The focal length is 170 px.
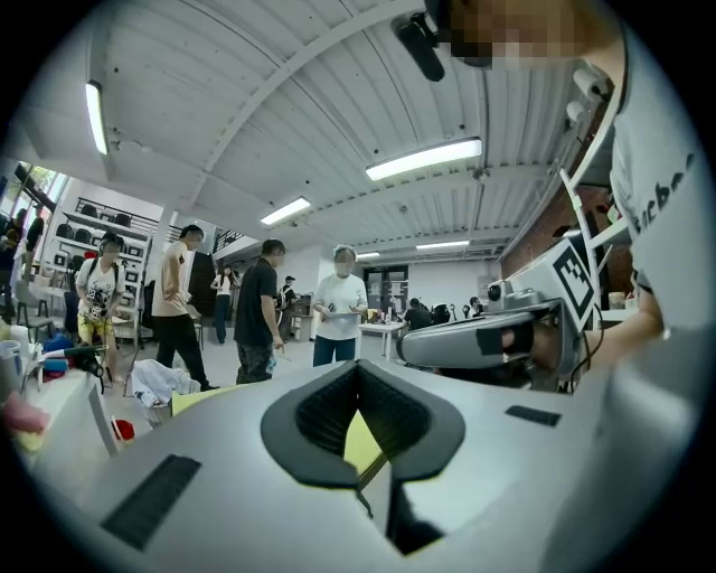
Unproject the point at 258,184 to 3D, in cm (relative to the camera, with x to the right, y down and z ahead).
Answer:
(-151.4, -154.6, 225.6)

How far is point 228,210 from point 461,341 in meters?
4.249

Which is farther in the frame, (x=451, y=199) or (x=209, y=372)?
(x=451, y=199)

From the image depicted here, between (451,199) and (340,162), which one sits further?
(451,199)

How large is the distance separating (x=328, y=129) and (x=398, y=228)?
2639 millimetres

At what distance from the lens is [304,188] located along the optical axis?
8.027 ft

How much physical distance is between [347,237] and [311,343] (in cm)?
287.7

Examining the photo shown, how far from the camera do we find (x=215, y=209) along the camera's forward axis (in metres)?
2.851

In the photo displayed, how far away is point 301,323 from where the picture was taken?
13.413ft

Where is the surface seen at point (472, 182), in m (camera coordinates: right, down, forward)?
(1.546, -1.287, 1.754)

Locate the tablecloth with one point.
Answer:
(360,442)

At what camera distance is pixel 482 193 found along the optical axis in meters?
2.137

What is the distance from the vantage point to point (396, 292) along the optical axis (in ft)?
17.347

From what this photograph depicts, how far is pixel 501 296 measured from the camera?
0.448 feet

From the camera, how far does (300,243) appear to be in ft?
15.820

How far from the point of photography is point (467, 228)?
10.871ft

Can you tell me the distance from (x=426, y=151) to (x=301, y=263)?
4233 mm

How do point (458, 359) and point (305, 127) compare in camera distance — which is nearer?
point (458, 359)
